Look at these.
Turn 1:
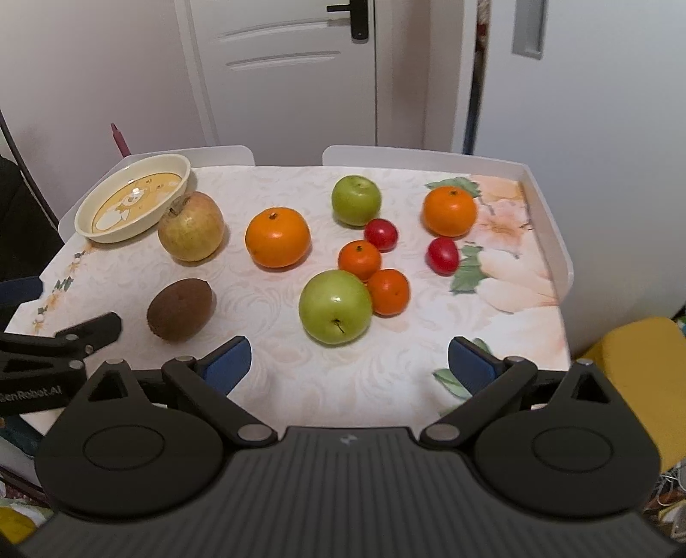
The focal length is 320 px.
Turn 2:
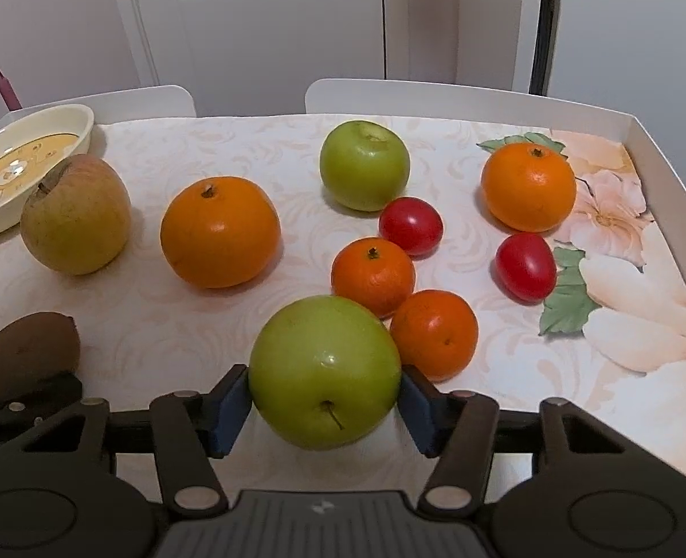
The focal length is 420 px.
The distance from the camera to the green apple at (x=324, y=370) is 11.6 cm.
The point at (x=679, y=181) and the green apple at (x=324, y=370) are 25.6 cm apart.
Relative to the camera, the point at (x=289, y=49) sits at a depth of 111.0 cm.
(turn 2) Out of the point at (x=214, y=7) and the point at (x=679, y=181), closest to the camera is the point at (x=679, y=181).
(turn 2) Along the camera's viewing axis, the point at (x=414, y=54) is 106.3 cm out.
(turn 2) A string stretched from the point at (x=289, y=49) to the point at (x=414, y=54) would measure 36.0 cm.
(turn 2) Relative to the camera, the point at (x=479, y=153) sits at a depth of 29.6 cm.
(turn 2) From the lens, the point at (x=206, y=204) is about 19.1 cm away.
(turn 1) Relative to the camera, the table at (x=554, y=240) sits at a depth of 27.0 cm.
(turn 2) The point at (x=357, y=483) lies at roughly 14.9 cm from the camera.
